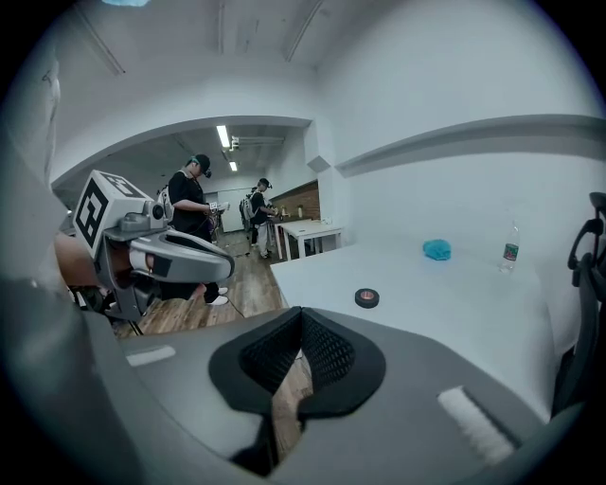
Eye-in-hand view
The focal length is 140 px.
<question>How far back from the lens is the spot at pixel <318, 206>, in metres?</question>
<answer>2.547m.</answer>
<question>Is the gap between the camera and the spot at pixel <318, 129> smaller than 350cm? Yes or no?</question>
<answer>Yes.</answer>
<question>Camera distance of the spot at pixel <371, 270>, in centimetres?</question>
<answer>55.5cm.</answer>
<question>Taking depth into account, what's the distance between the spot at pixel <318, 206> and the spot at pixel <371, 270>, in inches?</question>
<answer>83.6in.</answer>
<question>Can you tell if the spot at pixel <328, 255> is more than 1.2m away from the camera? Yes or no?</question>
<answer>No.</answer>
